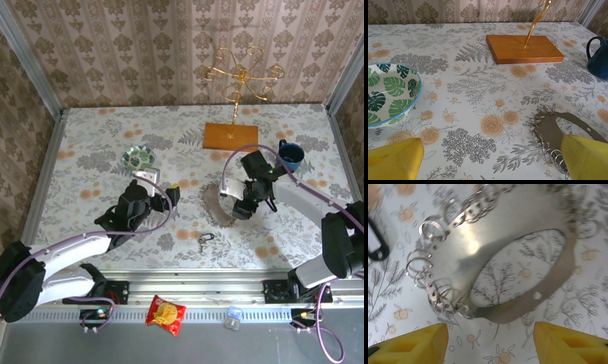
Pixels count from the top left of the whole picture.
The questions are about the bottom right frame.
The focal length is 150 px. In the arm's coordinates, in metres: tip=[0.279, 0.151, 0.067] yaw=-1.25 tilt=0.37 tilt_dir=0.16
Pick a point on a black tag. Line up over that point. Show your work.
Black tag: at (376, 244)
Where the gripper would land: (486, 304)
Gap right in the image ≈ -0.105 m
Gap up in the image ≈ 0.062 m
Image right, in the arm's axes = (cos(yaw), sin(yaw)) = (cos(-1.25), sin(-1.25)) = (0.315, -0.949)
Image up, in the arm's axes = (-sin(yaw), cos(yaw)) = (0.949, 0.315)
Move = gap right × image right + gap up × image up = -0.105 × (0.315, -0.949) + 0.062 × (0.949, 0.315) = (0.026, 0.119) m
Target = tip + move = (0.279, 0.151) + (0.026, 0.119) = (0.305, 0.270) m
Distance to move = √(0.026² + 0.119²) = 0.122 m
Lined up to begin with (within 0.02 m)? 0.122 ≥ 0.02, so no
